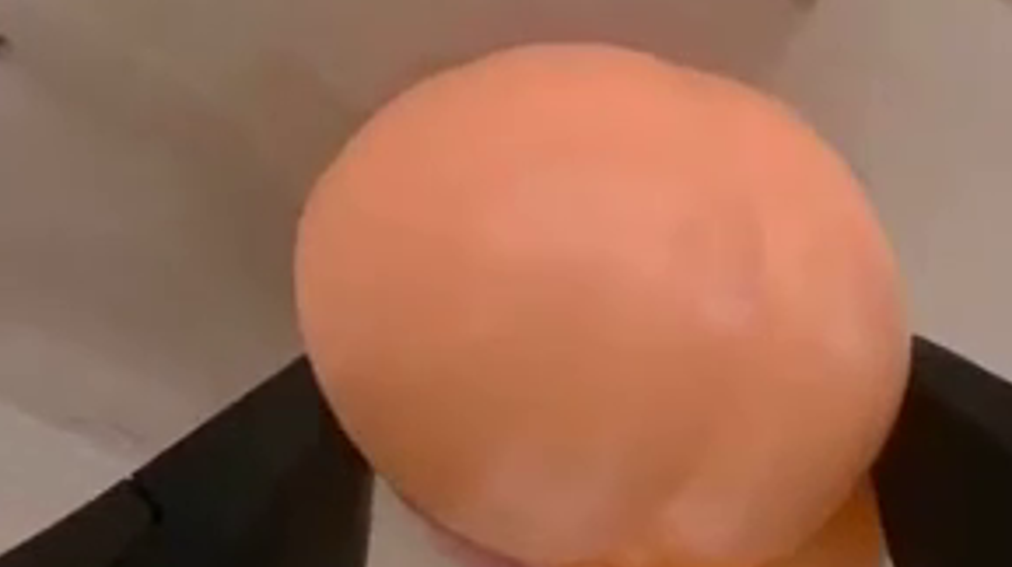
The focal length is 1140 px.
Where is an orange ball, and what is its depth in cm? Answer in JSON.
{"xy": [600, 281], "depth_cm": 7.9}
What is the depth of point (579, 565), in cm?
8.7
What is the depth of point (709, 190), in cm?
8.2
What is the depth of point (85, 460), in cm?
12.1
